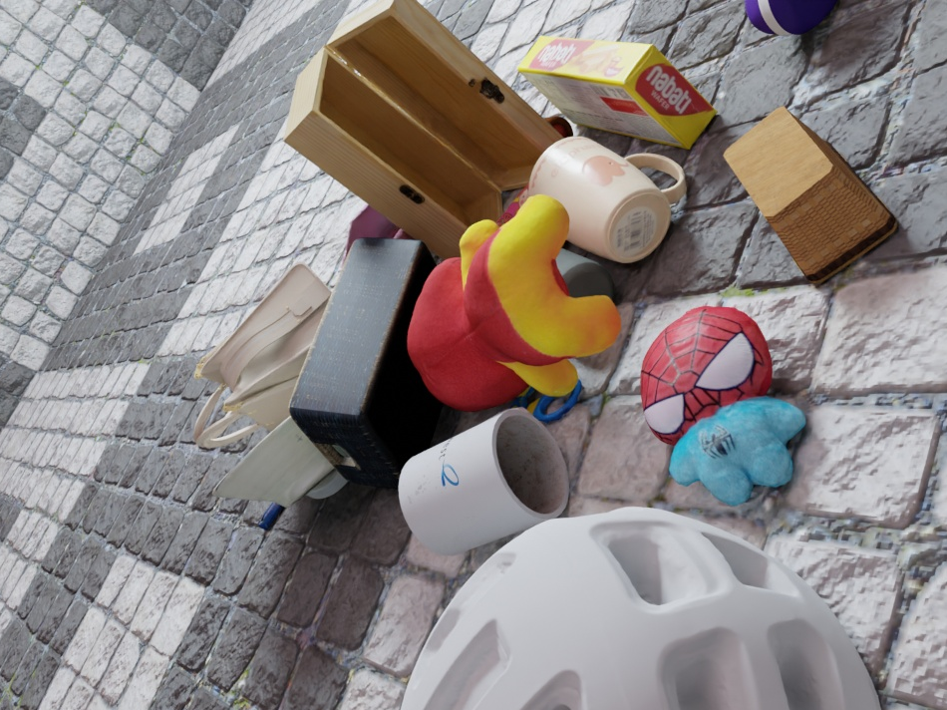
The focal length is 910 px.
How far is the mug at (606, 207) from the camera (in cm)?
75.6
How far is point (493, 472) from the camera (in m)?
0.65
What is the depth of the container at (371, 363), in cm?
82.1
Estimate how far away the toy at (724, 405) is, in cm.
57.1
